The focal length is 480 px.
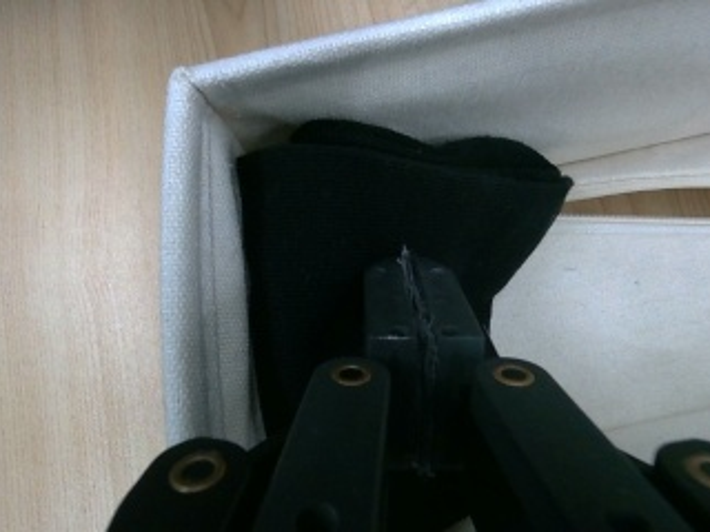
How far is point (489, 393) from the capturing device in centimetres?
6.7

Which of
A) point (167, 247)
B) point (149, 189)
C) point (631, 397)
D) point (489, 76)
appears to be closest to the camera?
point (167, 247)

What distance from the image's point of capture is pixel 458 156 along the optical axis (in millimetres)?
106

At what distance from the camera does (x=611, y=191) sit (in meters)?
0.152

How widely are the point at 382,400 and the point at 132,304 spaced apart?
146 mm

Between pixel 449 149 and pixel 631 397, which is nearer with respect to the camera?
pixel 449 149

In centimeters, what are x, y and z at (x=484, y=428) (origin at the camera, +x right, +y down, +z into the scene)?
(1.7, 2.2, 6.3)

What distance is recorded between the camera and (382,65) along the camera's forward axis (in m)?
0.089

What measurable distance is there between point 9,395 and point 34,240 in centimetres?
5.9

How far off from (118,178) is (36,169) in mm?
35

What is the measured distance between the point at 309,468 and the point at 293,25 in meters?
0.192

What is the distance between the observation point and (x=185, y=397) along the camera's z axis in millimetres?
63

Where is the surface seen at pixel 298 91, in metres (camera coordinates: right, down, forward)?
(-0.011, -0.033, 0.091)

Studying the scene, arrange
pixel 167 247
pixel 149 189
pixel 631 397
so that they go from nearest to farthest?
pixel 167 247, pixel 631 397, pixel 149 189

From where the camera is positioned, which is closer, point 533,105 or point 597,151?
point 533,105

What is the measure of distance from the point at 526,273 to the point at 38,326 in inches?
7.06

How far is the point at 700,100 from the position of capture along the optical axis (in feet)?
0.441

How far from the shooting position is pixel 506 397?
0.066 metres

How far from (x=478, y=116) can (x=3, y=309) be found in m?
0.188

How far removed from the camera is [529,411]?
6.3 cm

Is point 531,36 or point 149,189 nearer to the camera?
point 531,36

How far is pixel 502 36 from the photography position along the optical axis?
0.088 meters

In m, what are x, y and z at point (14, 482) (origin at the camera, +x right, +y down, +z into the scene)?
(-0.123, 0.078, 0.174)
